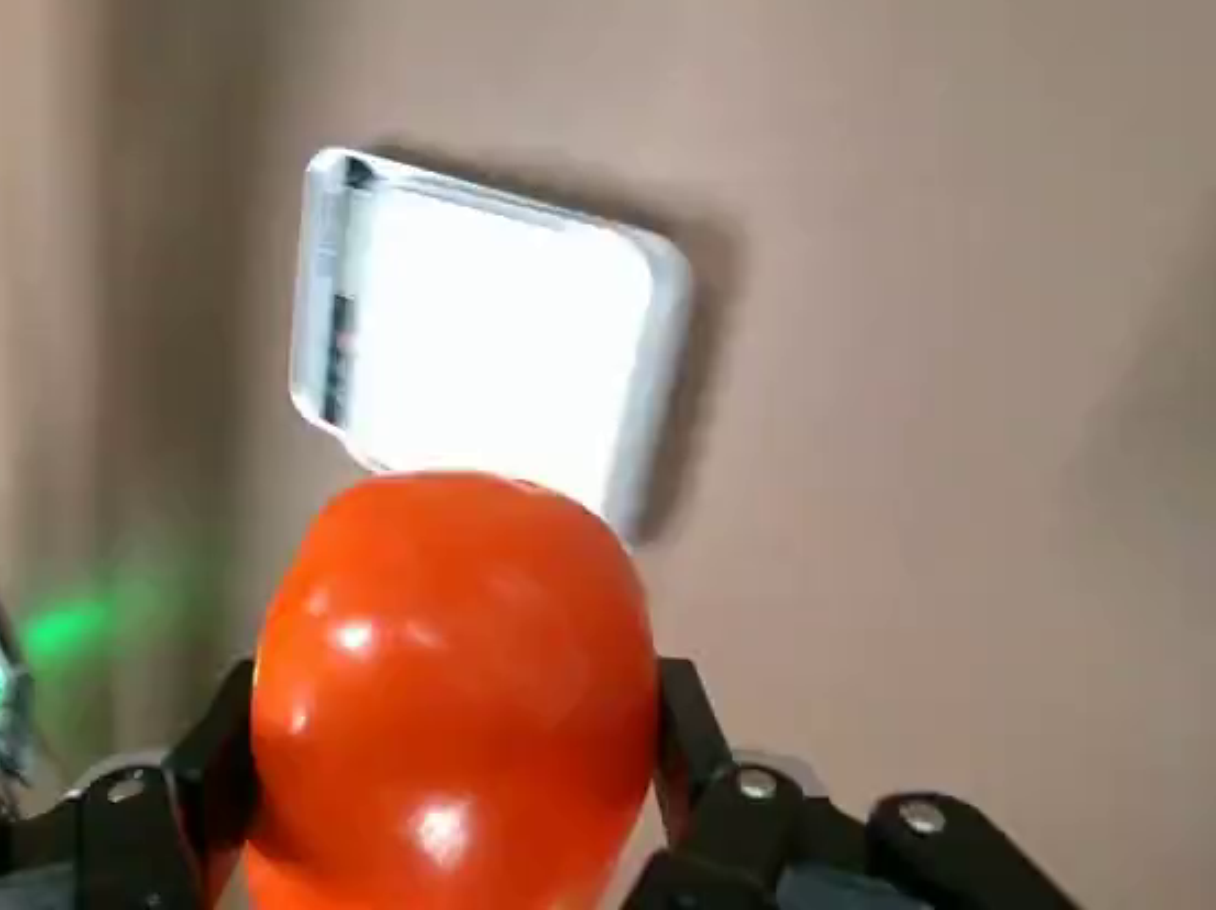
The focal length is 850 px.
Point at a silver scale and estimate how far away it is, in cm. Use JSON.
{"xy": [480, 328], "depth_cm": 36.3}
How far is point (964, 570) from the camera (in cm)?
30.4
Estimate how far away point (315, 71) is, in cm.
42.8
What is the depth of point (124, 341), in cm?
58.5
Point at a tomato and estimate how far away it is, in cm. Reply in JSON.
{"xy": [460, 682], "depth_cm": 11.9}
